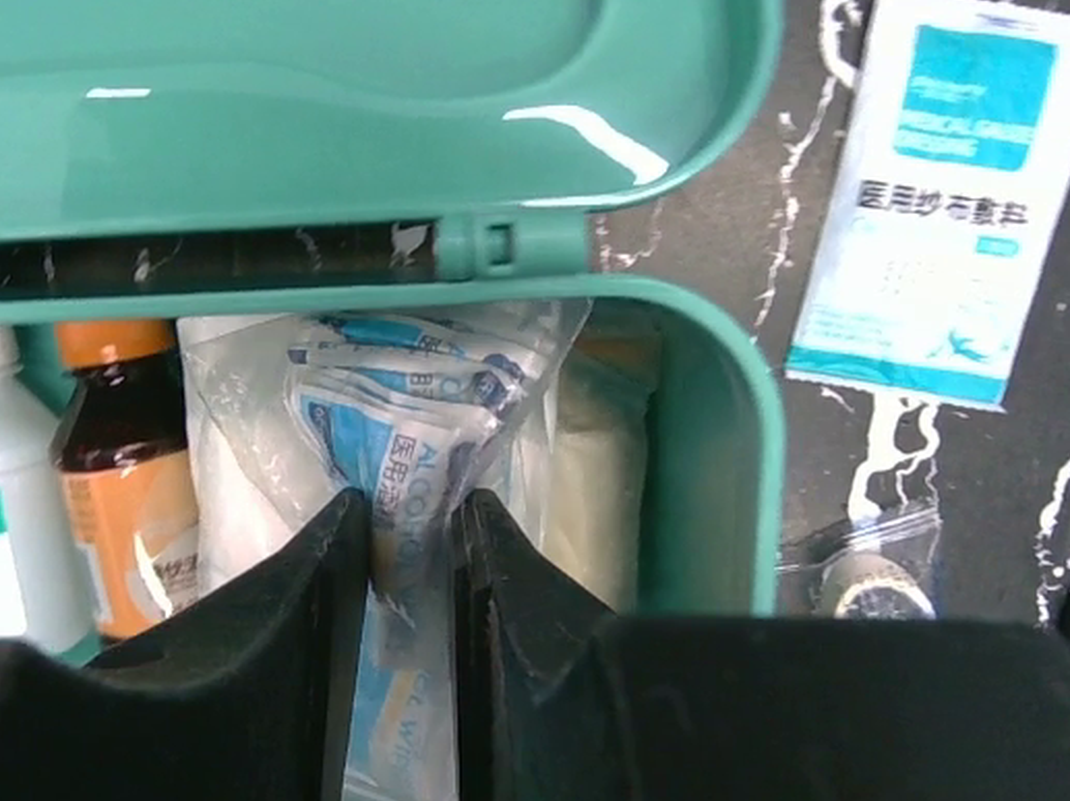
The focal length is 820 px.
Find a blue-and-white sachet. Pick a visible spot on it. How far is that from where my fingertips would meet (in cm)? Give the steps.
Where the fingertips would meet: pixel (408, 503), depth ≈ 14.9 cm
Blue-and-white sachet: pixel (940, 197), depth ≈ 21.1 cm
Ahead = object depth - fingertip depth = 21.1 - 14.9 = 6.2 cm
Right of the fingertips ≈ 13.6 cm
Down from the fingertips ≈ -7.3 cm
Total distance = √(ahead² + right² + down²) = √(6.2² + 13.6² + (-7.3)²) = 16.6 cm
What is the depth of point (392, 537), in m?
0.145
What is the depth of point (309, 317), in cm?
15.6
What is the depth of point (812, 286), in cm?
22.2
